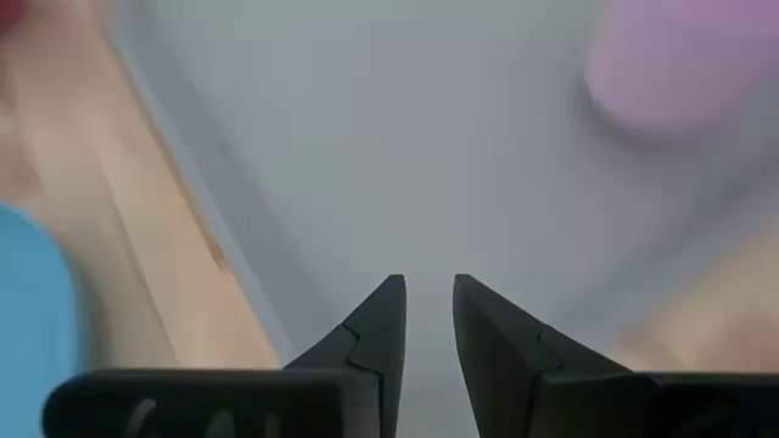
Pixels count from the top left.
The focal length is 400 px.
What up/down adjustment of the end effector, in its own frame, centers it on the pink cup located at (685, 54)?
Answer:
up by 0.064 m
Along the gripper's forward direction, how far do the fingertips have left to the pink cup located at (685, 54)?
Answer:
0.103 m
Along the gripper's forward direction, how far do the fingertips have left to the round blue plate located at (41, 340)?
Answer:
0.099 m
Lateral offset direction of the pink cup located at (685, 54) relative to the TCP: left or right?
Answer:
right
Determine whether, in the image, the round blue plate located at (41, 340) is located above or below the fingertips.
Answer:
below
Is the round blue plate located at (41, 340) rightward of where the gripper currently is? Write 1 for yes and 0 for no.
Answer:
0
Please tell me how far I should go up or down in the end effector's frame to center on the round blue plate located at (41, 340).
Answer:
down by 0.094 m
